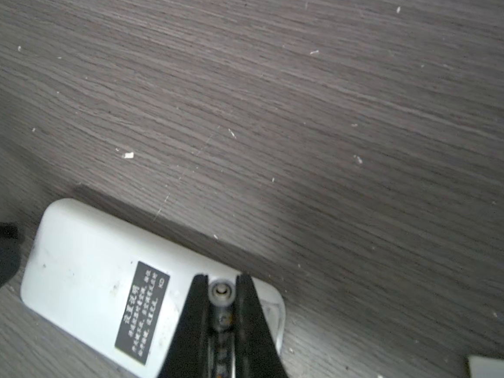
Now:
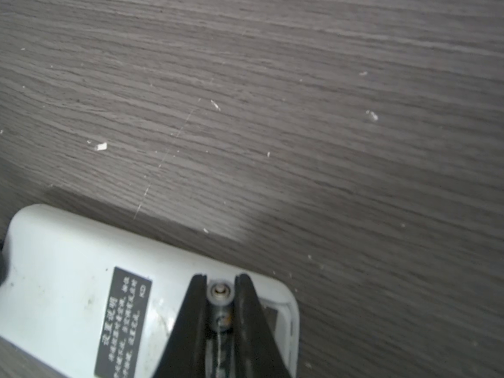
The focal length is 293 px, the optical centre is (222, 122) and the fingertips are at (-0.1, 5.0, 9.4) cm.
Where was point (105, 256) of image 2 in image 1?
[130, 251]
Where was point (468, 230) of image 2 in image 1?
[420, 256]
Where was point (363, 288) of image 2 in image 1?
[338, 293]
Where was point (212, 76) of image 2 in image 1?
[231, 108]
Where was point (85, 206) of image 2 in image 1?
[111, 205]
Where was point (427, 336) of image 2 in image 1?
[382, 333]
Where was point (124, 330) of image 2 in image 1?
[143, 313]
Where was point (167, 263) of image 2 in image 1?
[183, 263]
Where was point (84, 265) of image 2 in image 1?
[110, 257]
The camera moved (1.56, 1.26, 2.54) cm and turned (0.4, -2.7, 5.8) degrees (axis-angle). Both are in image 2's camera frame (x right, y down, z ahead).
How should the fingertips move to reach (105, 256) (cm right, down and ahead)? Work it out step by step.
Match in image 1: (130, 251)
Lens distortion: small
With the camera's turn undone = (130, 251) rotated by (-0.4, 2.7, -5.8) degrees = (158, 260)
Shift in x = 158 − 105 = 53 px
Pixels from centre = 158 − 222 = -64 px
Depth = (focal length × move right − pixels from centre × move ahead) / shift = (293 × 1.56 − (-64) × 2.54) / 53 = (457.08 − (-162.56)) / 53 = 619.64 / 53 = 11.7 cm
Right of the camera ≈ -4.7 cm
Down from the camera ≈ 5.0 cm
From the fingertips = (right, down, depth) − fingertips = (-4.7, 5.0, 11.7) − (-0.1, 5.0, 9.4) = (-4.6, 0.0, 2.3) cm
Would the fingertips close on that exact spot? no
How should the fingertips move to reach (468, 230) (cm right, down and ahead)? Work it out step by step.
Match in image 1: (420, 256)
Lens distortion: small, but non-square pixels can throw off triangulation
Depth by eye ≈ 9.3 cm
Right of the camera ≈ 7.9 cm
Down from the camera ≈ 3.2 cm
From the fingertips = (right, down, depth) − fingertips = (7.9, 3.2, 9.3) − (-0.1, 5.0, 9.4) = (8.0, -1.8, -0.1) cm
Would the fingertips close on that exact spot? no
